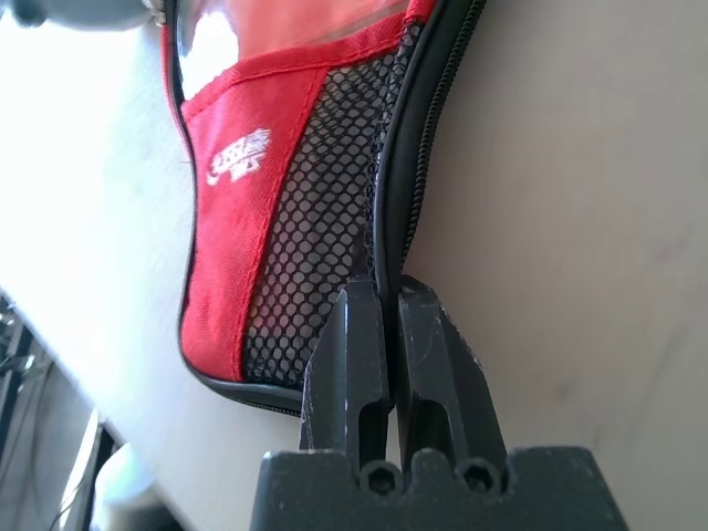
What depth does the camera see the spot at pixel (415, 132) at, in mm? Answer in a sentence.
Answer: From the look of it, the spot at pixel (415, 132) is 119 millimeters from the camera.
Which lies at a shorter distance from the camera: the spot at pixel (193, 131) or the spot at pixel (274, 138)? Answer in a sentence.
Answer: For the spot at pixel (193, 131) versus the spot at pixel (274, 138), closer to the camera is the spot at pixel (274, 138).
Determine the distance from the spot at pixel (699, 92) to the spot at pixel (415, 132). Answer in mm. Answer in a sentence.
Answer: As the crow flies, the spot at pixel (699, 92) to the spot at pixel (415, 132) is 68 millimeters.
I'm trying to figure out if the spot at pixel (393, 50) or the spot at pixel (699, 92) is closer to the camera. Which? Answer in a sentence.
Answer: Of the spot at pixel (393, 50) and the spot at pixel (699, 92), the lower depth value goes to the spot at pixel (699, 92).
